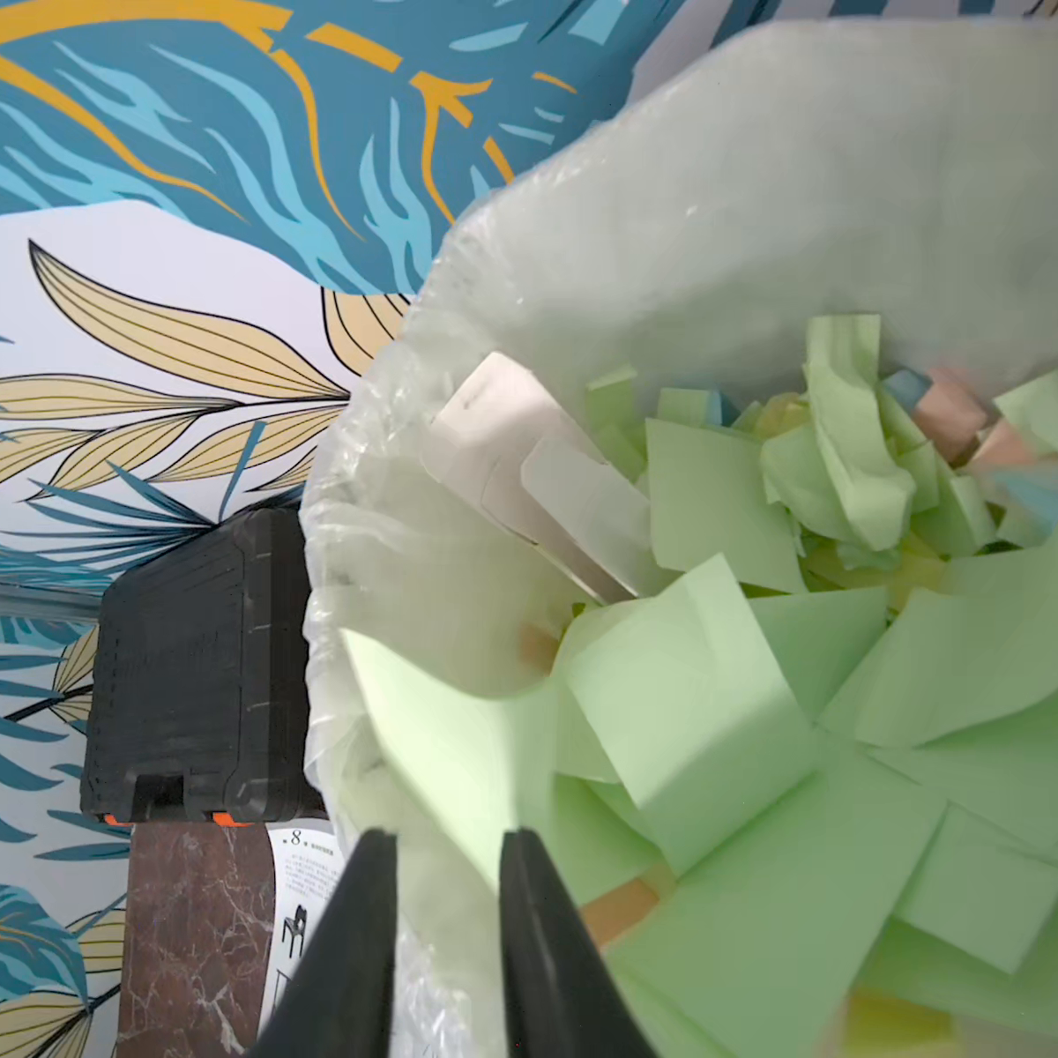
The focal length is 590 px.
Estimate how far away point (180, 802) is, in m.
0.63
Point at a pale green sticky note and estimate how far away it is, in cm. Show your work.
Position in the image: (750, 949)
Opposite edges: (725, 844), (868, 949)
Apparent size = √((868 − 725)² + (949 − 844)²) = 177 px
Actual size ≈ 4.2 cm
Distance = focal length × actual size ÷ apparent size = 590 × 4.2 ÷ 177 = 14.0 cm
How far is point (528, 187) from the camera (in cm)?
17.1
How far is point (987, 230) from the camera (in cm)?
13.9
